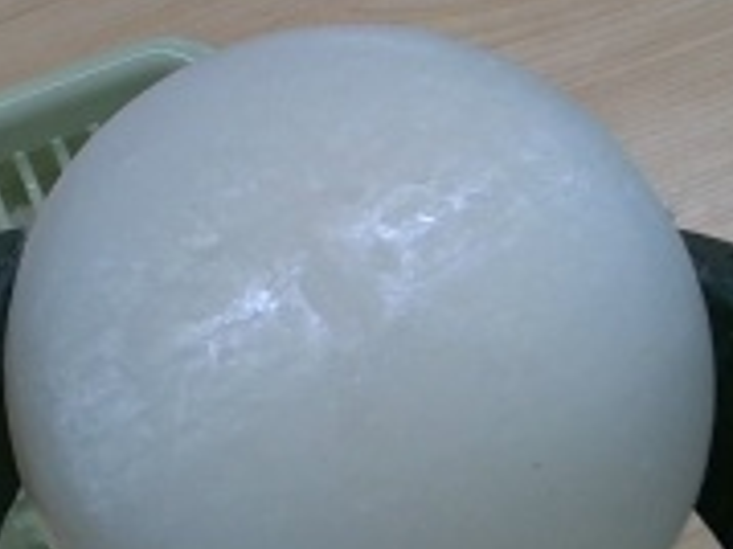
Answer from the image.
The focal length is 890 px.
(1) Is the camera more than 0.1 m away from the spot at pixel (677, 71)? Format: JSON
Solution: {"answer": true}
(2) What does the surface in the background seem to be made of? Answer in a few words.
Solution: Light wood or wood-effect laminate
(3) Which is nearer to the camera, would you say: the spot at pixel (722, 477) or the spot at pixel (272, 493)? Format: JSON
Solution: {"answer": "spot at pixel (272, 493)"}
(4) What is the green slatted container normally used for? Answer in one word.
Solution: Storage
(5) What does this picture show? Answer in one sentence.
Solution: A large, shiny, whitish rounded object fills most of the view, with dark gripper parts at the sides, a pale green slatted basket behind it and a light wood-grain surface.
